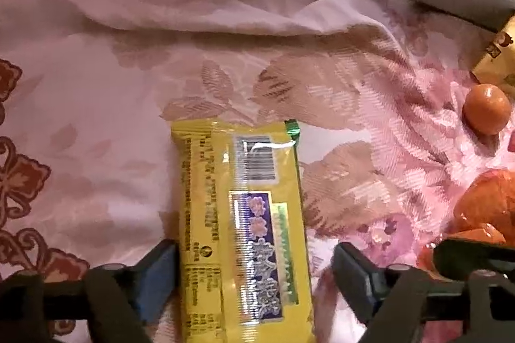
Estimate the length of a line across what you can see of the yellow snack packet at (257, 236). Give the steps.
Actual size ≈ 5.0 cm
Edges: (180, 240), (304, 234)
Size in the image = √((304 - 180)² + (240 - 234)²) = 124 px
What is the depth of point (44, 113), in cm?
16.1
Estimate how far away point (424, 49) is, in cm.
24.6
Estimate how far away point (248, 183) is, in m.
0.163
